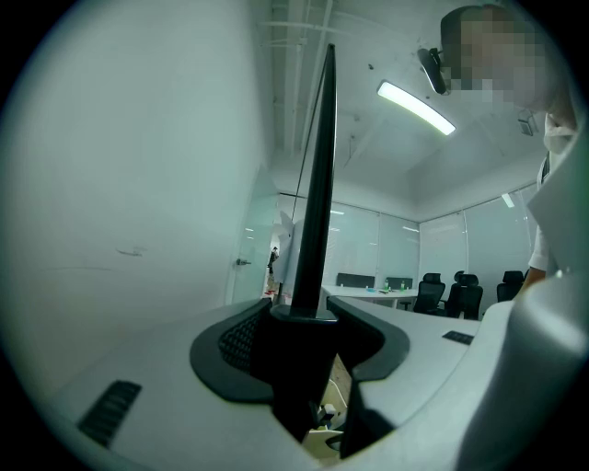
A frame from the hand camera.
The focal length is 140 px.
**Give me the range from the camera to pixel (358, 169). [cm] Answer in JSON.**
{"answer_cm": 263.6}

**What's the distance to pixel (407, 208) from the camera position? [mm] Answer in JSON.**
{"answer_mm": 2508}

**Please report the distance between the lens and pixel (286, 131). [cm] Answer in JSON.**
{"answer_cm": 207.7}

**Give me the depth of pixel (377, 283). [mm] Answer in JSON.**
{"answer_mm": 2207}

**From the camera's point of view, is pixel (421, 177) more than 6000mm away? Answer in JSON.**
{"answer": false}

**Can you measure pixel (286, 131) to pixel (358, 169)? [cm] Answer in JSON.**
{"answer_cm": 163.3}

